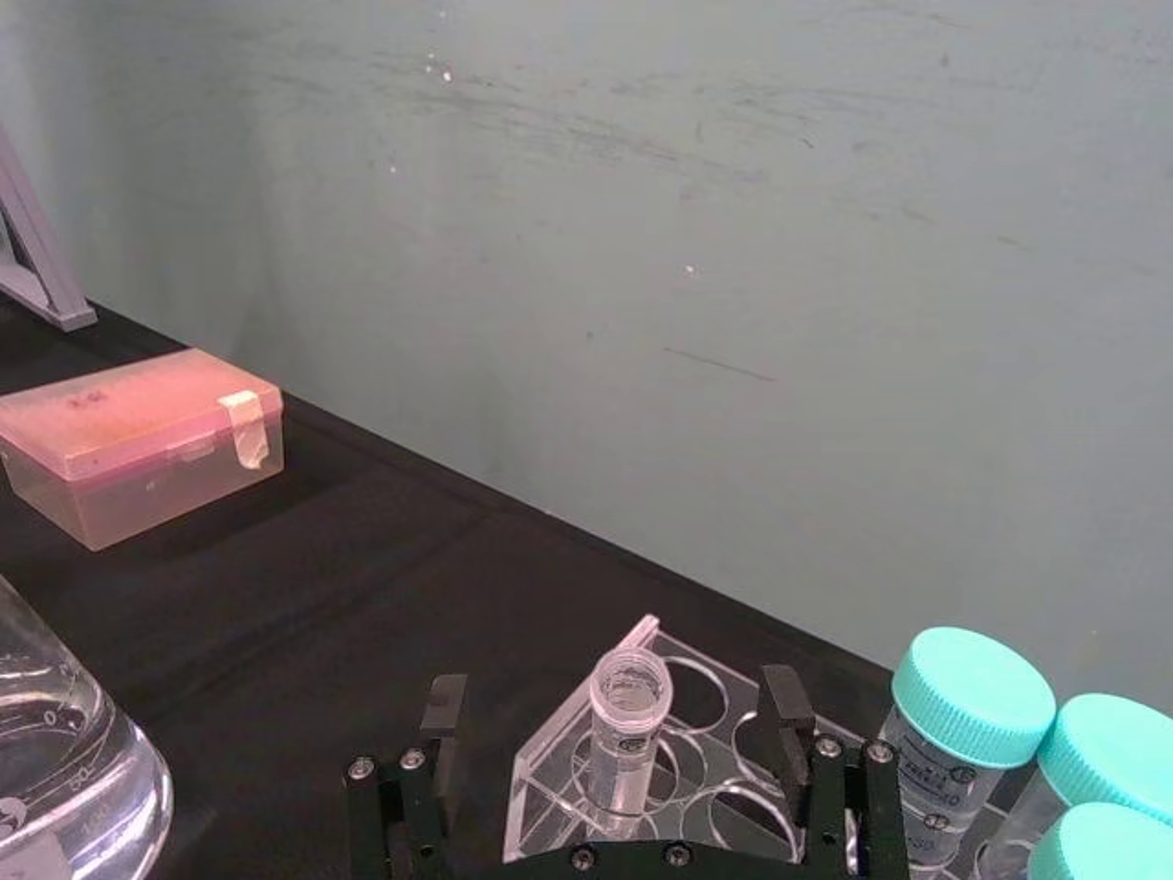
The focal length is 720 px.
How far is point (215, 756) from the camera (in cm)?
27.1
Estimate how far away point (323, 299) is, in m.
1.00
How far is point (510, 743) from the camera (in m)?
0.30
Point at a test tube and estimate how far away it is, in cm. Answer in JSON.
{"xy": [629, 679], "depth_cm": 16.3}
